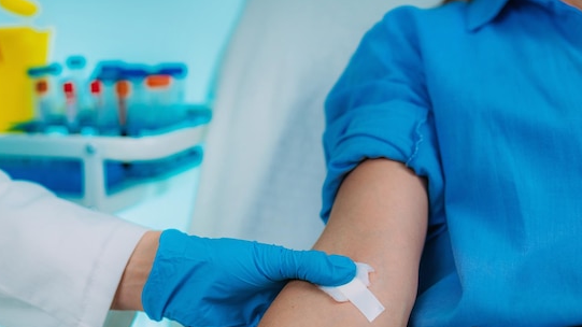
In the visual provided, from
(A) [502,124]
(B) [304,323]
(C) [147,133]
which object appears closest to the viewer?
(B) [304,323]

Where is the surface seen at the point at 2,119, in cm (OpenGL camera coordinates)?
(-63, 10, -147)

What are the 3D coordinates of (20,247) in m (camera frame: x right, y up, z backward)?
(-0.34, -0.11, -0.85)

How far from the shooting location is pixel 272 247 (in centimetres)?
77

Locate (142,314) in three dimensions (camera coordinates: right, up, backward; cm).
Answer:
(-36, -36, -162)

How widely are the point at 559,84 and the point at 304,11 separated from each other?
62 centimetres

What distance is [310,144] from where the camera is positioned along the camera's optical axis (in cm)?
124

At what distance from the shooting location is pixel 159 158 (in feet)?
4.61

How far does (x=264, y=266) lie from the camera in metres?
0.77

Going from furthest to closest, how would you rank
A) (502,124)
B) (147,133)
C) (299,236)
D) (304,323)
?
(147,133)
(299,236)
(502,124)
(304,323)

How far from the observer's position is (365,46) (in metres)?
1.02

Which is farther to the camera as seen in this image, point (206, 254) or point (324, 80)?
point (324, 80)

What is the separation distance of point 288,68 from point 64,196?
0.51 m

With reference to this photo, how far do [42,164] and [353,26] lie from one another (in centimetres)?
68

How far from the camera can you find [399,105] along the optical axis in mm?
908

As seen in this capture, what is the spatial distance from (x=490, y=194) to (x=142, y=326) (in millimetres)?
1085

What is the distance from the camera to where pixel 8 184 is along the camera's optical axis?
2.98ft

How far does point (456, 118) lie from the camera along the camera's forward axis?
2.85 ft

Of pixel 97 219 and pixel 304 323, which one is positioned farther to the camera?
pixel 97 219

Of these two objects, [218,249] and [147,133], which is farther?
[147,133]

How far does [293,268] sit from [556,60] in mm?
452

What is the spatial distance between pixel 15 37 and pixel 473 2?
0.98 meters

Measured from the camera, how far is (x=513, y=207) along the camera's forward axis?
808 mm
